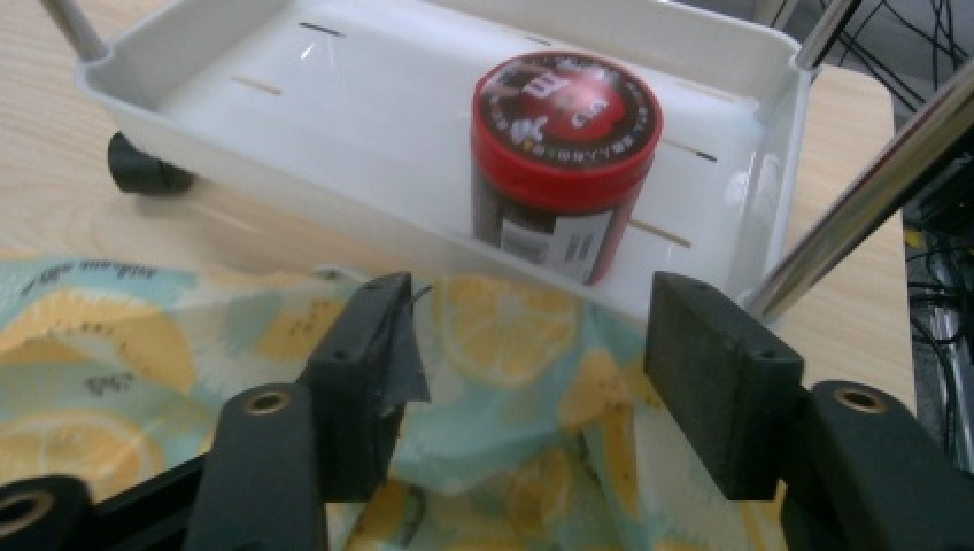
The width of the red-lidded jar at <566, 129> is 60 millimeters.
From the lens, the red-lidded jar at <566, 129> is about 161 millimeters away.
